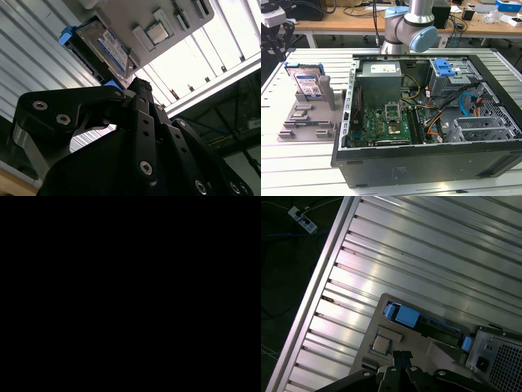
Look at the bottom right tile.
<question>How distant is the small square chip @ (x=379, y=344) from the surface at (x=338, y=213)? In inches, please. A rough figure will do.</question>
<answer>12 in.</answer>
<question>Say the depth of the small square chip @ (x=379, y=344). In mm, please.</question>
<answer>346 mm.</answer>
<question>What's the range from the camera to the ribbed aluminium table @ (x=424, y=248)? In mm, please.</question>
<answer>375 mm.</answer>
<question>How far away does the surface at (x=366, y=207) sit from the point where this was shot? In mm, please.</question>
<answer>375 mm.</answer>
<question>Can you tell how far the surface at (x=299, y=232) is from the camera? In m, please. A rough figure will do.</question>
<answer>1.19 m.</answer>
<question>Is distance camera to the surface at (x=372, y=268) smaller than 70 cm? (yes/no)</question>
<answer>Yes.</answer>
